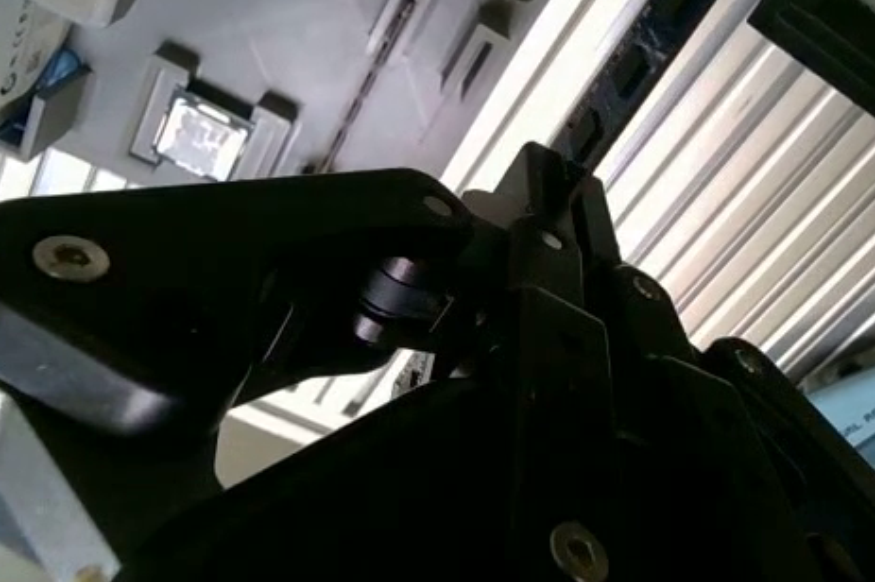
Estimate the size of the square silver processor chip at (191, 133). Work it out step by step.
Physical size ~ 3.6 cm
Endpoints: (162, 119), (238, 157)
Apparent size = sqrt((238 - 162)**2 + (157 - 119)**2) = 85 px
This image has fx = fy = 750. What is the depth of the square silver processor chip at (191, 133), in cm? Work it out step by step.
Depth = focal length * physical size / apparent size = 750 * 3.6 / 85 = 31.8 cm
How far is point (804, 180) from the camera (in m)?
0.37
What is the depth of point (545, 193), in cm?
13.8
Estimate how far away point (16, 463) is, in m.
0.07
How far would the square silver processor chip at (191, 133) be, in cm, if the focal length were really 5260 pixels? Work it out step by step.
Depth = focal length * physical size / apparent size = 5260 * 3.6 / 85 = 222.8 cm
